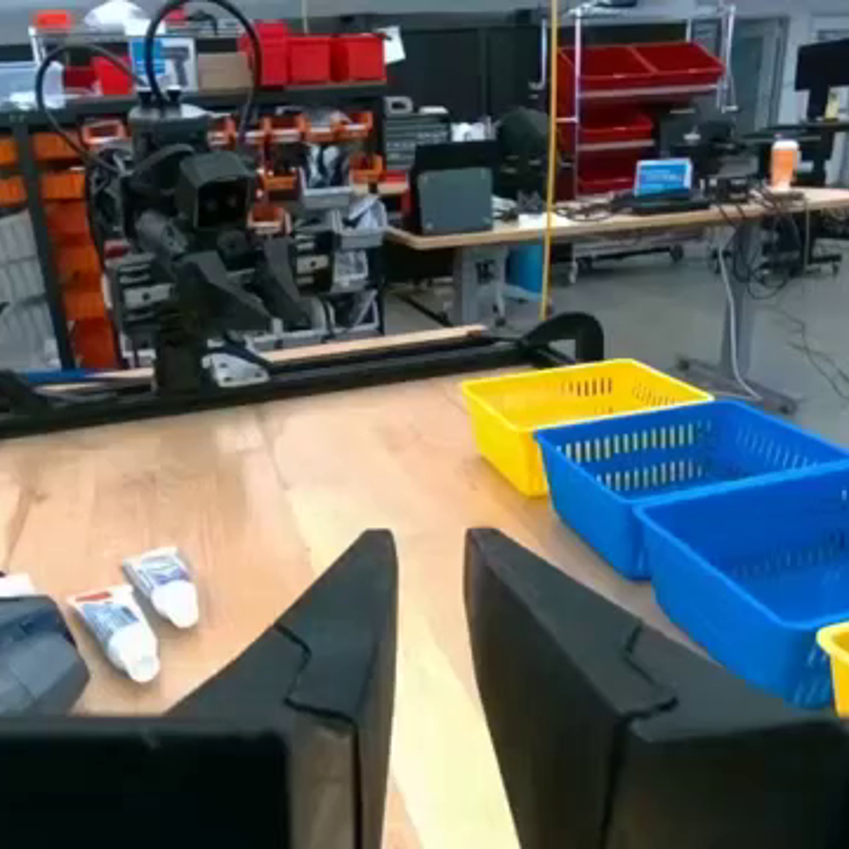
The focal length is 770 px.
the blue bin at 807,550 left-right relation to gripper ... right
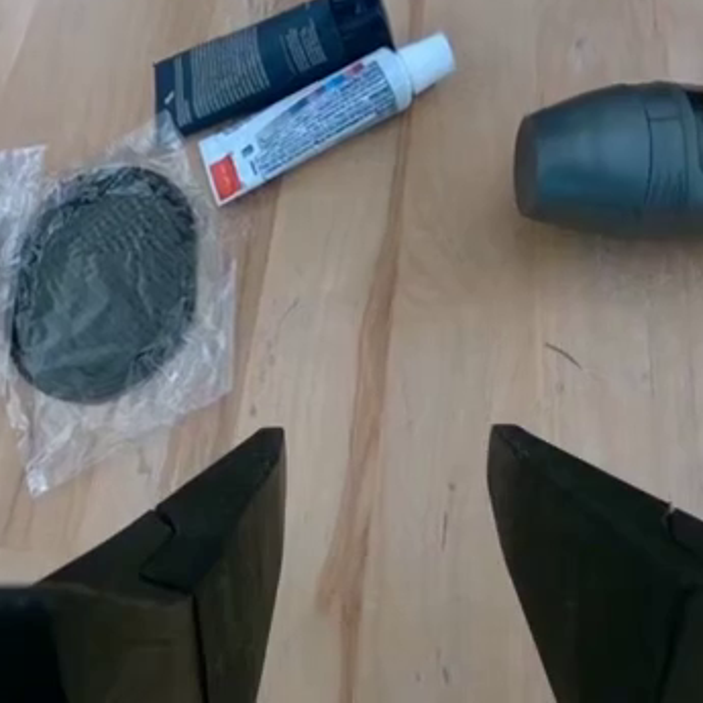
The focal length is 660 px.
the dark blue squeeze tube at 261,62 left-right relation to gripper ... left
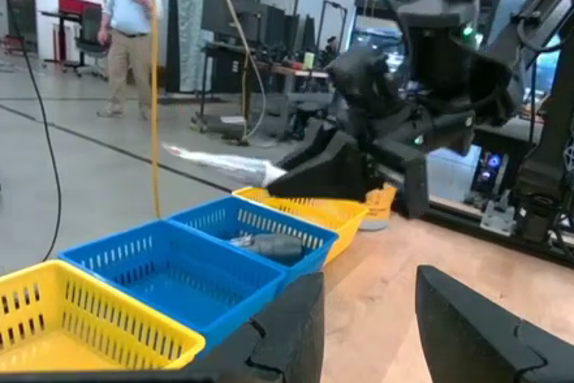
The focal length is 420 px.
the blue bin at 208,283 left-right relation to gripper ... left
